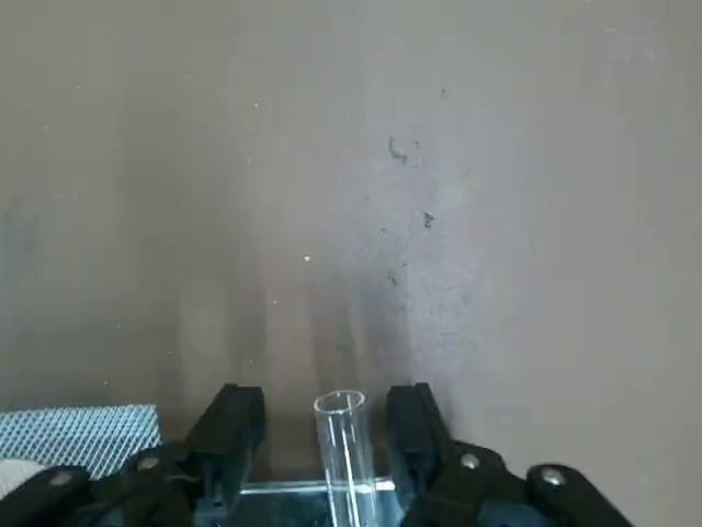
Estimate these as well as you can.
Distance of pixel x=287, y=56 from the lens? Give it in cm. About 19.9 centimeters.
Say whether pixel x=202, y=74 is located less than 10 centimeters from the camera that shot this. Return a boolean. False
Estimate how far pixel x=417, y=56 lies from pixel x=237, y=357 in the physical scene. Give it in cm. About 16.2 centimeters.
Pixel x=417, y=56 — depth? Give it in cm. About 19.9 centimeters.
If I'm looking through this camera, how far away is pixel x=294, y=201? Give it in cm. About 19.3 centimeters.
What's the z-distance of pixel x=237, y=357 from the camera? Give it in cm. About 18.7 centimeters.
